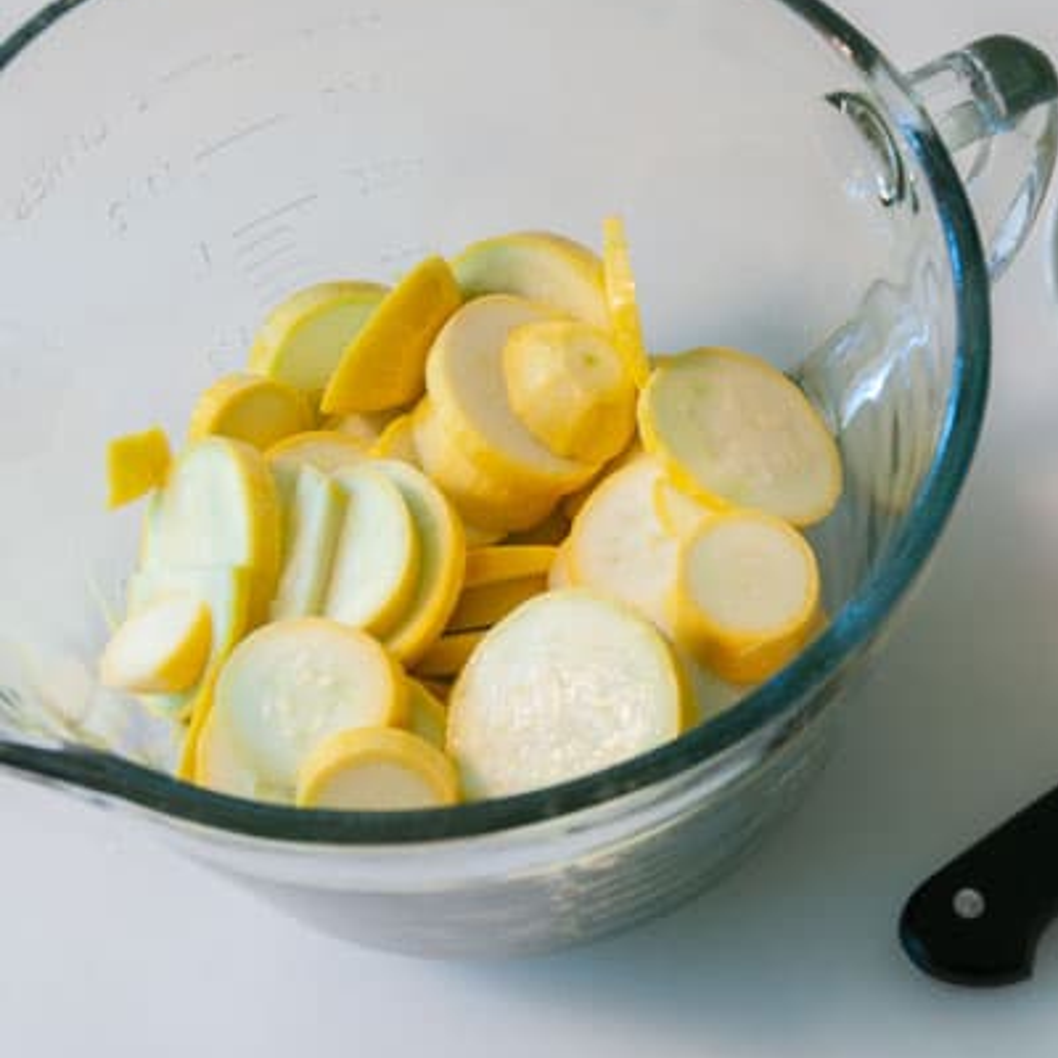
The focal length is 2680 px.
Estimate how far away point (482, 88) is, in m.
0.661
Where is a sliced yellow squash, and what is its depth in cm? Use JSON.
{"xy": [562, 694], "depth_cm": 55.5}
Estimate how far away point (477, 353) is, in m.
0.607
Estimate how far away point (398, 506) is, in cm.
58.2
